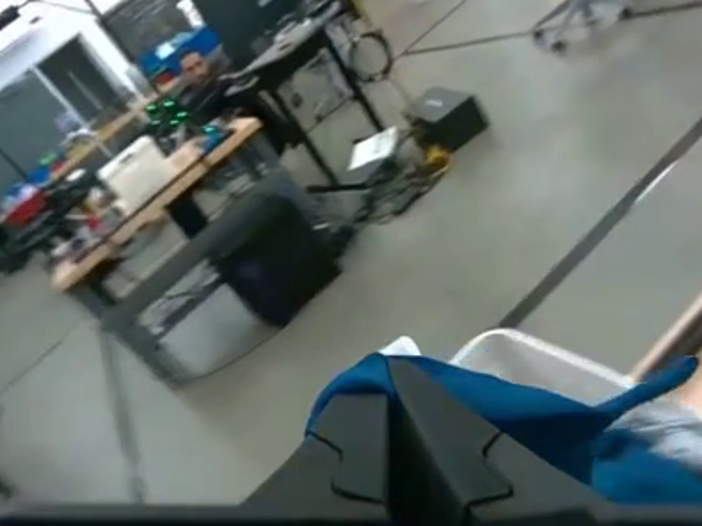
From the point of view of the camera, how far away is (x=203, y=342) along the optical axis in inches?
128.16

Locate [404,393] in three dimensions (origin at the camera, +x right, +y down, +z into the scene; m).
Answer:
(0.008, 0.020, 0.089)

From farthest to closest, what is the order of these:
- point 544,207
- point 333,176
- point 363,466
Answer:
point 333,176 > point 544,207 > point 363,466

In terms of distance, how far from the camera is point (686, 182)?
6.938 ft

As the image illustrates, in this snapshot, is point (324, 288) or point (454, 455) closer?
point (454, 455)

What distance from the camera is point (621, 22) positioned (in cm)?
339.6

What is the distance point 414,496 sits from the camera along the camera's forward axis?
0.260ft

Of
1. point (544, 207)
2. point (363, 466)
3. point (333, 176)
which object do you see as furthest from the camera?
point (333, 176)

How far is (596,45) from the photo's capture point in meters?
3.348

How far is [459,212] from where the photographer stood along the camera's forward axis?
9.242ft

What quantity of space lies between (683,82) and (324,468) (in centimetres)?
304.0

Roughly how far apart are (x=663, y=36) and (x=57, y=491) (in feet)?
12.754

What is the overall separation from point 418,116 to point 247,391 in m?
1.847

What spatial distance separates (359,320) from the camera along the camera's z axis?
2.578m

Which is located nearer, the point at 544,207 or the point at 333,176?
the point at 544,207

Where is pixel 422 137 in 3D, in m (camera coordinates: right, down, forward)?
(0.405, -0.717, 3.346)

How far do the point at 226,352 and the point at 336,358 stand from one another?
0.817 m

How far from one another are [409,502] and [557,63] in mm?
3796

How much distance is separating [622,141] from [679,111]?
0.803 ft

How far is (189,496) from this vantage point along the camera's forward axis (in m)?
2.286

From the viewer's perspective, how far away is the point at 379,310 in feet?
8.401

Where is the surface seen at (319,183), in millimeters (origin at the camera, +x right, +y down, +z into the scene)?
(-199, -482, 3548)

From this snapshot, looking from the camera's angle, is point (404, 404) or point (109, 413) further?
point (109, 413)
